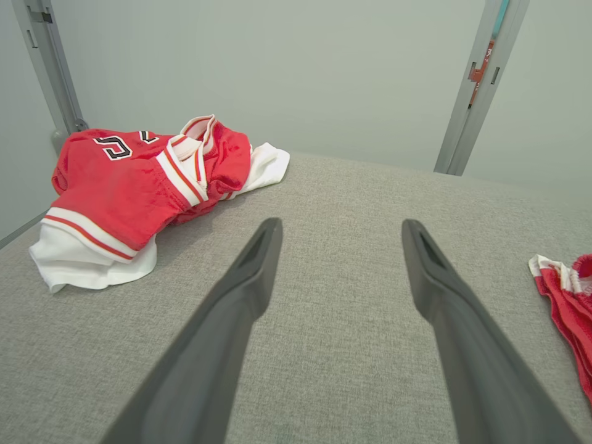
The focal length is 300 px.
- the spot at pixel column 384, row 55 depth: 605 millimeters.
- the jersey located at column 122, row 184 vs the spot at pixel column 242, row 231 closest: The jersey located at column 122, row 184.
- the spot at pixel column 39, row 168 vs the spot at pixel column 546, row 36 nearer camera: The spot at pixel column 546, row 36.
- the spot at pixel column 269, row 159 distance from viewpoint: 379 millimeters.
- viewer distance to the spot at pixel column 194, row 258: 263 millimeters.
- camera-to-spot at pixel column 508, row 84 distance: 574 millimeters.
